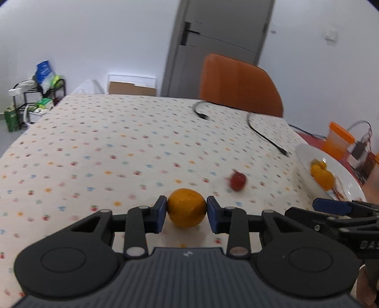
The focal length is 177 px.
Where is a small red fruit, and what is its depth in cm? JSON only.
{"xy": [238, 181], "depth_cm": 22.3}
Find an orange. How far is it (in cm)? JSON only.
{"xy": [186, 207], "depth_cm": 13.5}
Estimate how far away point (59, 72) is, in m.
1.249
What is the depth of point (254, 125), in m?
0.450
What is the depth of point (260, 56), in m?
1.469
